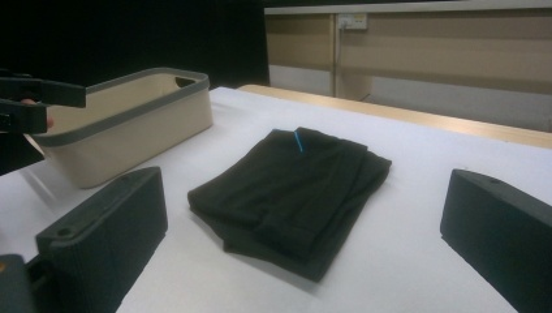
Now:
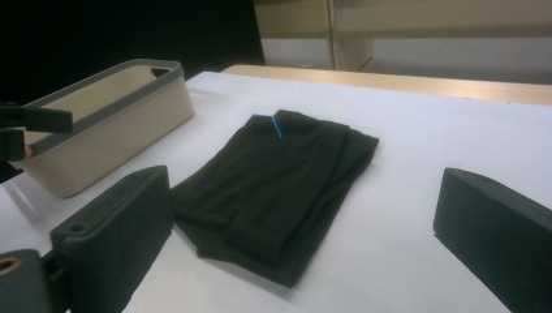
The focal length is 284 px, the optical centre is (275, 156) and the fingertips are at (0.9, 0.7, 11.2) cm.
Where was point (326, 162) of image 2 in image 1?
[346, 176]
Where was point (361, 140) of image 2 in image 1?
[376, 160]
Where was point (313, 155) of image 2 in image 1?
[334, 169]
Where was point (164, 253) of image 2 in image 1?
[188, 247]
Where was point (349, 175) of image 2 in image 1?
[366, 190]
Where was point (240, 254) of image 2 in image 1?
[269, 250]
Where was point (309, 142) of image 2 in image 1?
[329, 158]
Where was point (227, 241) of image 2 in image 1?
[256, 238]
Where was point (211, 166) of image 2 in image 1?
[235, 170]
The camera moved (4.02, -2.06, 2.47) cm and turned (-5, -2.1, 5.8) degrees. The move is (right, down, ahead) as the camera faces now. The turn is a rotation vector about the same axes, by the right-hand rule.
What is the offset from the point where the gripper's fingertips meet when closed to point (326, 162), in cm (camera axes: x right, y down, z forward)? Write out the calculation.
In image 1: (346, 176)
Lens distortion: small
Corrected for the turn = (346, 176) rotated by (5, 2.1, -5.8) degrees = (357, 143)
Shift in x = 357 - 326 = 31 px
Pixels from centre = 357 - 275 = 82 px
Depth = (focal length * move right - pixels from centre * move ahead) / shift = (284 * 4.02 - 82 * 2.47) / 31 = (1141.68 - 202.54) / 31 = 939.14 / 31 = 30.3 cm
Right of the camera = (x - centre x) * depth / focal length = (326 - 275) * 30.3 / 284 = 5.4 cm
Down from the camera = (y - centre y) * depth / focal length = (162 - 156) * 30.3 / 284 = 0.6 cm
Offset = (right, down, depth) - fingertips = (5.4, 0.6, 30.3) - (0.9, 0.7, 11.2) = (4.5, -0.1, 19.1) cm
Would the fingertips close on that exact spot? no
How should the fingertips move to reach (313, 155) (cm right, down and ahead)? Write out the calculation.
In image 1: (334, 169)
Lens distortion: small
Corrected for the turn = (334, 169) rotated by (5, 2.1, -5.8) degrees = (345, 138)
Shift in x = 345 - 313 = 32 px
Pixels from centre = 345 - 275 = 70 px
Depth = (focal length * move right - pixels from centre * move ahead) / shift = (284 * 4.02 - 70 * 2.47) / 32 = (1141.68 - 172.9) / 32 = 968.78 / 32 = 30.3 cm
Right of the camera = (x - centre x) * depth / focal length = (313 - 275) * 30.3 / 284 = 4.1 cm
Down from the camera = (y - centre y) * depth / focal length = (155 - 156) * 30.3 / 284 = -0.1 cm
Offset = (right, down, depth) - fingertips = (4.1, -0.1, 30.3) - (0.9, 0.7, 11.2) = (3.2, -0.8, 19.1) cm
Would the fingertips close on that exact spot? no
